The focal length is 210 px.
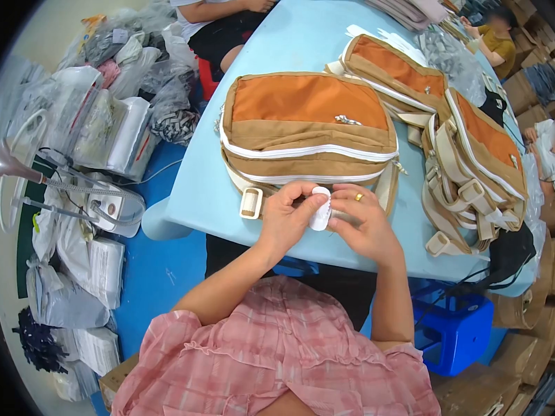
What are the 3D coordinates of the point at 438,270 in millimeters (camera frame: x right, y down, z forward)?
(317, 126, 319)

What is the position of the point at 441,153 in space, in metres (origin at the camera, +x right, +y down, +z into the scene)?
(0.255, -0.087, 0.254)

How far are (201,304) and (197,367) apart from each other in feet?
0.36

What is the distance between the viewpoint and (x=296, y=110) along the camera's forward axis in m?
0.32

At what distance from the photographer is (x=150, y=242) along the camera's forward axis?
1017 mm

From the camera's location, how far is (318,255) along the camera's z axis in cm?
32.7

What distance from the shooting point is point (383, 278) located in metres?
0.26

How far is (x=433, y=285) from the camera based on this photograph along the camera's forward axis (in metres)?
0.89

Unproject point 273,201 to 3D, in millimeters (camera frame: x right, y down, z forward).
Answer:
(-5, -8, 264)

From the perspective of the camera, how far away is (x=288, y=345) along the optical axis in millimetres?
220

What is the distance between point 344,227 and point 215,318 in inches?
8.90

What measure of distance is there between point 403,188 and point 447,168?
4.37 inches

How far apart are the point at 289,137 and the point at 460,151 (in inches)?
10.88

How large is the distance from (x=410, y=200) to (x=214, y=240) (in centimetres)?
52.3

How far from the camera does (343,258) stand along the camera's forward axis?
32.4cm

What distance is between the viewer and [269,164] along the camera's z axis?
30.6 cm

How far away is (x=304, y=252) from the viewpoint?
12.92 inches

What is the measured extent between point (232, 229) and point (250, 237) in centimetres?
3.2
